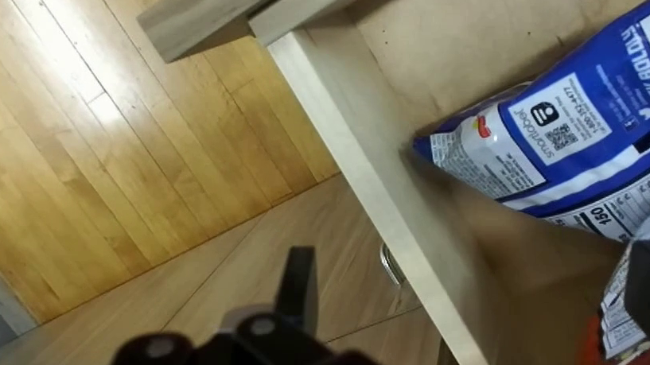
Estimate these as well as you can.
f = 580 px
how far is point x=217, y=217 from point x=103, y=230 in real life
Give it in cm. Just about 29.1 cm.
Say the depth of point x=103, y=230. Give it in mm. Point x=103, y=230 sits about 1315 mm away.
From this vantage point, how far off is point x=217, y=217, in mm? Estimated at 1206 mm.
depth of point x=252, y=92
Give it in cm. It's about 109.2 cm away.
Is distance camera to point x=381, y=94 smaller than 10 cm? nope
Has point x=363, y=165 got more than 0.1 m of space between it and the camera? yep
